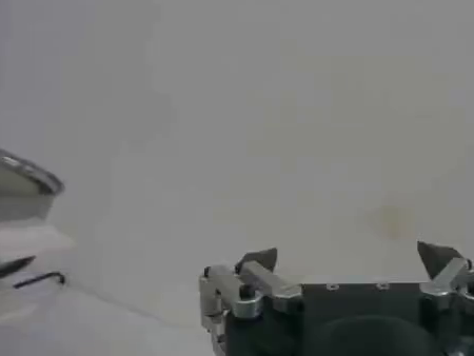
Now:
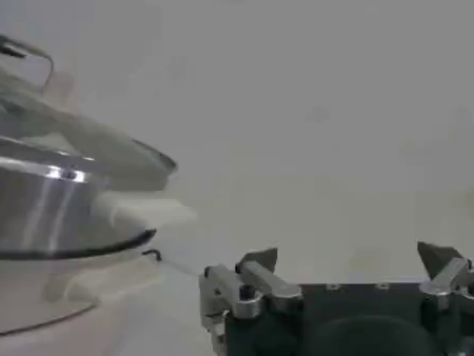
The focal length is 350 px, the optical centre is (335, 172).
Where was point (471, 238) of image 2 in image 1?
[384, 255]
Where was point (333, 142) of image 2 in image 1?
[252, 161]
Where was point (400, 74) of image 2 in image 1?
[318, 97]
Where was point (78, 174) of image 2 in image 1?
out of view
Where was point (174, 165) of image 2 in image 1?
[59, 187]
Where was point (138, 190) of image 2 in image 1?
[1, 219]
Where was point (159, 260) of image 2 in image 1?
[63, 283]
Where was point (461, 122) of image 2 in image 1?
[375, 145]
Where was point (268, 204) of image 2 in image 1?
[185, 223]
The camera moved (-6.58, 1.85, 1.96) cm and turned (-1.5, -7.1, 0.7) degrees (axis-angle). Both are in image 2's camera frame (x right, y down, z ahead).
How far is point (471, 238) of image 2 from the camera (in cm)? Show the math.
Match in image 1: (384, 255)
Lens distortion: small
With the camera's turn undone = (384, 255) rotated by (1.5, 7.1, -0.7) degrees = (430, 246)
Disparity in x = 430 - 471 = -41 px
Pixels from centre = 430 - 335 = 95 px
Depth = (focal length × move right - pixels from centre × move ahead) / disparity = (350 × (-6.58) - 95 × 1.96) / (-41) = (-2303 - 186.2) / (-41) = -2489.2 / (-41) = 60.7 cm
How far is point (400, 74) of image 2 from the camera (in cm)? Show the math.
Match in image 1: (318, 97)
Lens distortion: small
With the camera's turn undone = (318, 97) rotated by (1.5, 7.1, -0.7) degrees = (360, 87)
Disparity in x = 360 - 400 = -40 px
Pixels from centre = 360 - 335 = 25 px
Depth = (focal length × move right - pixels from centre × move ahead) / disparity = (350 × (-6.58) - 25 × 1.96) / (-40) = (-2303 - 49) / (-40) = -2352 / (-40) = 58.8 cm
